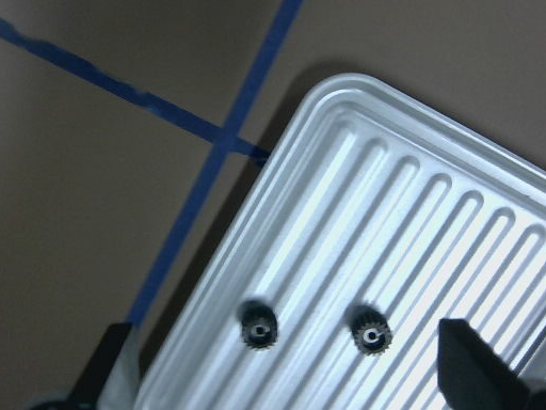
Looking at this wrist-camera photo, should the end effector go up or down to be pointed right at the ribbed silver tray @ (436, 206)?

Direction: up.

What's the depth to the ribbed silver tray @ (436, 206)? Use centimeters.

Close to 27.6 centimetres.

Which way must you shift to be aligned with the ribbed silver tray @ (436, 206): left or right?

Right, as far as I can tell.

